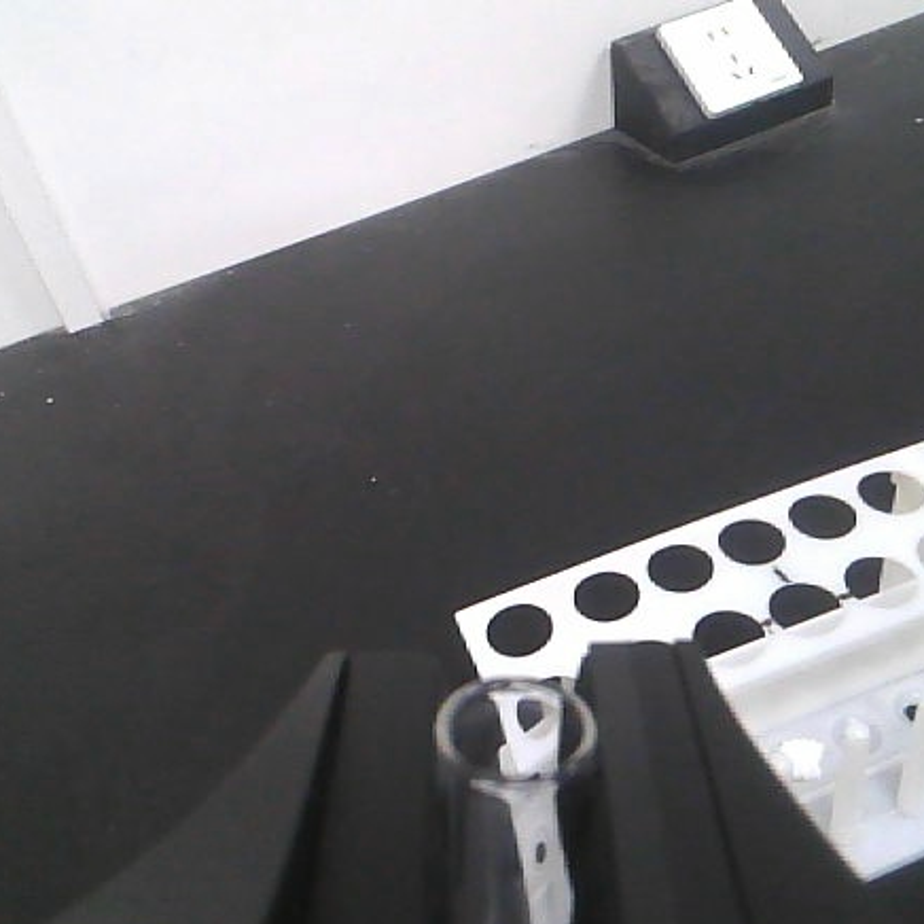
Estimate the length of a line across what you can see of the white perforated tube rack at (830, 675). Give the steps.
Actual size ≈ 14.0 cm
Edges: (764, 496), (901, 866)
Size in the image = √((901 − 764)² + (866 − 496)²) = 395 px
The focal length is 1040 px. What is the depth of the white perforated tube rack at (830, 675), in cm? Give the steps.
Distance = focal length × actual size ÷ size in the image = 1040 × 14.0 ÷ 395 = 36.9 cm
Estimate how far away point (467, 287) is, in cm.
70.1
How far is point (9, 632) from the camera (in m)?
0.514
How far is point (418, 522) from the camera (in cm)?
53.7
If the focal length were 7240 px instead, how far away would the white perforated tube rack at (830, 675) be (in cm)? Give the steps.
Distance = focal length × actual size ÷ size in the image = 7240 × 14.0 ÷ 395 = 256.6 cm
